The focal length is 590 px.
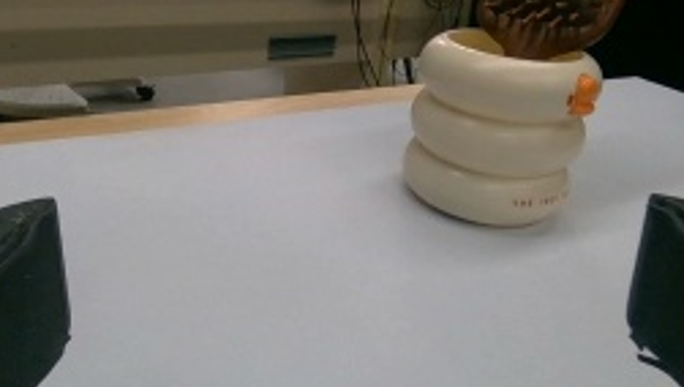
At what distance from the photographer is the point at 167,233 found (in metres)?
0.313

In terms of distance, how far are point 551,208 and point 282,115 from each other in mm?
227

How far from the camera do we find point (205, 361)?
0.770ft

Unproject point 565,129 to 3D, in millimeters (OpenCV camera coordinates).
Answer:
(121, -35, 335)

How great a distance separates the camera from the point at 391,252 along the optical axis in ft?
1.059

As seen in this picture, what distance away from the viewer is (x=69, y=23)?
1.298 metres

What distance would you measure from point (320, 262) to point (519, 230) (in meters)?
0.129

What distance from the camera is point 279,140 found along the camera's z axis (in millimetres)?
441

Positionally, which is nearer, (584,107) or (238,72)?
(584,107)

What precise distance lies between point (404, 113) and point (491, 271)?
9.20 inches

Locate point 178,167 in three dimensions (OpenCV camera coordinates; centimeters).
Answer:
(-10.9, -1.7, 38.3)

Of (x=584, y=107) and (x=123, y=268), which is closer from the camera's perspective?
(x=123, y=268)

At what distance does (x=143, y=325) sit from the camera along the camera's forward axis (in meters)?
0.247

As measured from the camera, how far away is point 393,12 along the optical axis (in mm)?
1737

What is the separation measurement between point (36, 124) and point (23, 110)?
147.0 cm

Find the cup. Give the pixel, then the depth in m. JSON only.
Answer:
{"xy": [494, 132], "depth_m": 0.331}

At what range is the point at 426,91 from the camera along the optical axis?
0.359m
